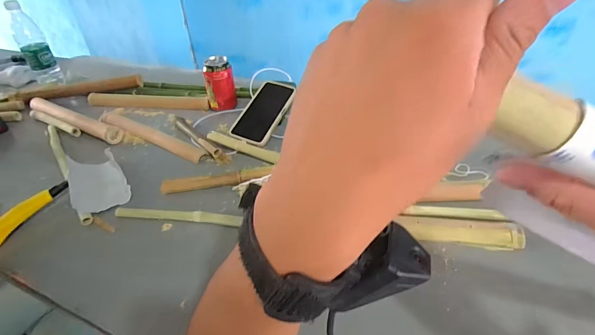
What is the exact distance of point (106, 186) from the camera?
544 millimetres

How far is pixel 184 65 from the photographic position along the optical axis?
4.853 ft

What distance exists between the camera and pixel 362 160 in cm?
13.2

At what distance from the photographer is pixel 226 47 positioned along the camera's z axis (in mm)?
1398

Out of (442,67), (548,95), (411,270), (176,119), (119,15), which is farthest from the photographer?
(119,15)

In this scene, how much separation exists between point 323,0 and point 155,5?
0.690 meters

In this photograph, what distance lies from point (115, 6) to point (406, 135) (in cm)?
147.6

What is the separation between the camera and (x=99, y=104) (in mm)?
785

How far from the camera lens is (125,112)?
78.2 centimetres

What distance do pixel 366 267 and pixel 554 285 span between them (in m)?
0.357

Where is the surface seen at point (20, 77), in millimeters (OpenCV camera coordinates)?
(-735, -238, 876)

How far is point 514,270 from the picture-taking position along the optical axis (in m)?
0.423

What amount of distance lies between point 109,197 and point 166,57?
1058 millimetres

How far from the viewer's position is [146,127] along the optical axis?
71.1cm

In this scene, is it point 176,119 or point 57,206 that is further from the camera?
point 176,119

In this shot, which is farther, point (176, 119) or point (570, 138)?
point (176, 119)

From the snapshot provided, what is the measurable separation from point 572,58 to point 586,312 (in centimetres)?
89.6

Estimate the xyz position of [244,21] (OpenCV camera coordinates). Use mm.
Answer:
(-213, -583, 1313)

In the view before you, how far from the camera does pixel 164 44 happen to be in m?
1.394

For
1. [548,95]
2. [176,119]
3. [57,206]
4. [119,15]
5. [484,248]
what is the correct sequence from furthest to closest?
[119,15] > [176,119] > [57,206] > [484,248] > [548,95]

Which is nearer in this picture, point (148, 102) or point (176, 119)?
point (176, 119)

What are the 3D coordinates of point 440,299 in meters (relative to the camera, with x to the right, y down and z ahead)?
(0.167, 0.154, 0.396)

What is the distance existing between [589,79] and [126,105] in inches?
50.91
